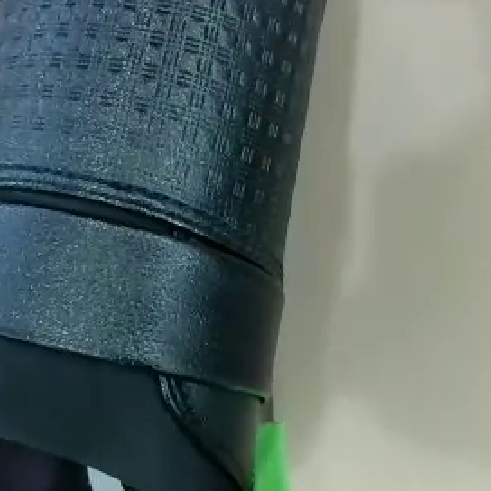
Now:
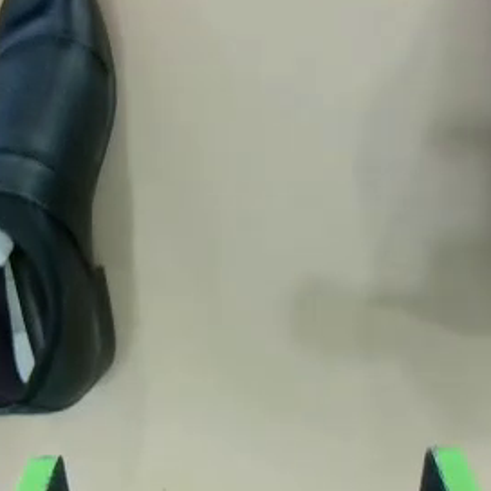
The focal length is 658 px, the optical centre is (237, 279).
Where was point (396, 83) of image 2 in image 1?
out of view
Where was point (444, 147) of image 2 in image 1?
out of view
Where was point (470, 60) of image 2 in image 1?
out of view
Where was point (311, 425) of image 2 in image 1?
out of view
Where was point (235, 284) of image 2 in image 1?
out of view
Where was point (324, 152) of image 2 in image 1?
out of view
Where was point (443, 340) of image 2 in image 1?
out of view
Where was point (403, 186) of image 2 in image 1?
out of view
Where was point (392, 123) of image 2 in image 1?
out of view
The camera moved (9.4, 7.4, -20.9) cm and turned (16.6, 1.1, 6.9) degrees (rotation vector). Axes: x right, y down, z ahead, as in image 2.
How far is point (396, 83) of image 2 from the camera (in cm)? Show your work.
Same point in image 1: out of view, so can't triangulate
Estimated depth ≈ 34.6 cm
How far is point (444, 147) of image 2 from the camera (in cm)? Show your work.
Same point in image 1: out of view, so can't triangulate
Estimated depth ≈ 34.6 cm
